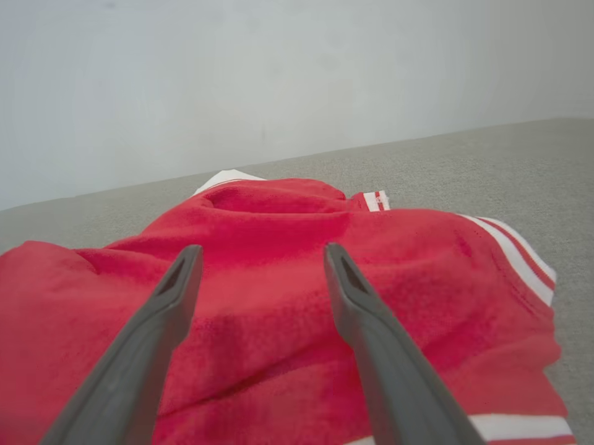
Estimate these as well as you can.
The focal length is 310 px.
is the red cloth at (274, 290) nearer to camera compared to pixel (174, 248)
Yes.

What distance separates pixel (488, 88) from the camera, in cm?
Somewhere near 52.4 cm.

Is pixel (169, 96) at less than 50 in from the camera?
Yes.

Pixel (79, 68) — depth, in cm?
Roughly 52.7 cm from the viewpoint.

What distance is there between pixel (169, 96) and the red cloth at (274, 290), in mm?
Somewhere around 518 mm.

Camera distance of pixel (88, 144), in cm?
About 59.5 cm from the camera.

